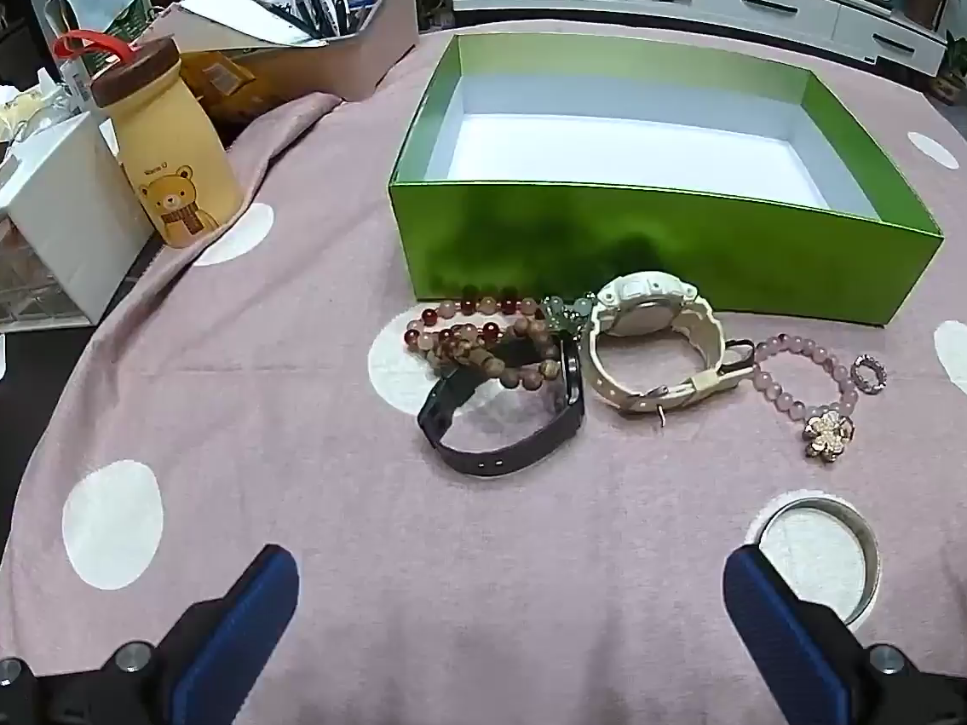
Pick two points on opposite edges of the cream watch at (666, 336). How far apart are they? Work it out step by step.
Physical span ≈ 5.9 cm
Edges: (653, 271), (680, 407)
Span in pixels = √((680 − 653)² + (407 − 271)²) = 139 px
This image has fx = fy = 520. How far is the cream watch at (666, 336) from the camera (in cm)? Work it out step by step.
Distance from the camera = focal length × physical span / span in pixels = 520 × 5.9 / 139 = 22.1 cm
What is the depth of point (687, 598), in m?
0.18
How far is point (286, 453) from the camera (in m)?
0.22
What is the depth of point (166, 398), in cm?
23.7
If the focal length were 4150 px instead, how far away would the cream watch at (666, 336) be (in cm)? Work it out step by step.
Distance from the camera = focal length × physical span / span in pixels = 4150 × 5.9 / 139 = 176.2 cm
